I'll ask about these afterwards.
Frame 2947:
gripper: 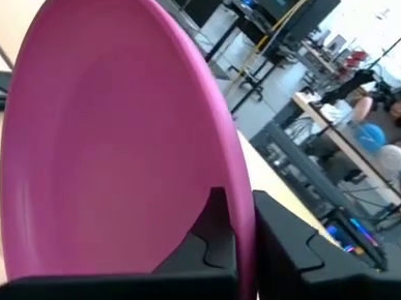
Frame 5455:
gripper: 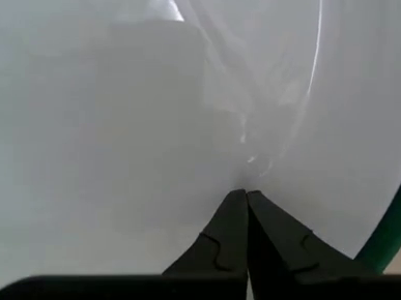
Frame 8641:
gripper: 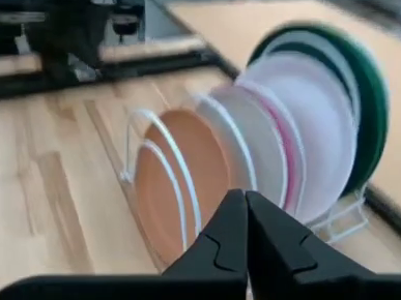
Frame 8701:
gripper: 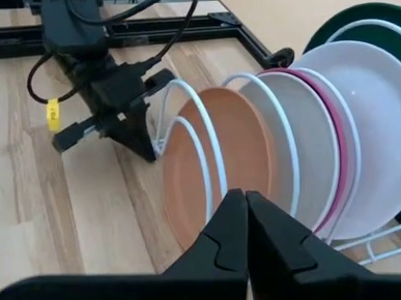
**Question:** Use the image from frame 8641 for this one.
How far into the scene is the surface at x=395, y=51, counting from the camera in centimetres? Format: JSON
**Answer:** {"answer_cm": 105.0}

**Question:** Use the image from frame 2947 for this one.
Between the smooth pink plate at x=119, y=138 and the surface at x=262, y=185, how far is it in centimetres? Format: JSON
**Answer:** {"answer_cm": 95.4}

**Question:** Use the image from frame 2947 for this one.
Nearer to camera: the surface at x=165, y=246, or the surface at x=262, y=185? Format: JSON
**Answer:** {"answer": "surface at x=165, y=246"}

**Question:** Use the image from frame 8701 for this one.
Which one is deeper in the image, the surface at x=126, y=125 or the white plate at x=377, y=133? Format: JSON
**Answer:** {"answer": "surface at x=126, y=125"}

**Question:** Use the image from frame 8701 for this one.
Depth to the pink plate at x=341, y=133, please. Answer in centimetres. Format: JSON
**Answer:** {"answer_cm": 30.7}

